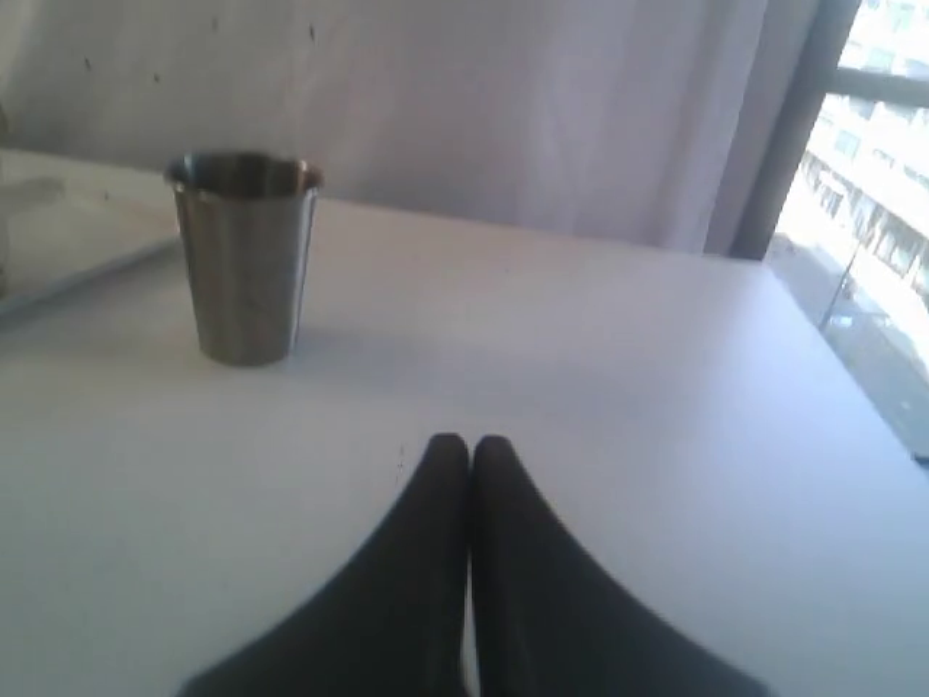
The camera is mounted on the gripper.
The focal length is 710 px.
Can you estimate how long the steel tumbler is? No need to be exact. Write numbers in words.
fourteen centimetres

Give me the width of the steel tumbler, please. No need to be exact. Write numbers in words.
seven centimetres

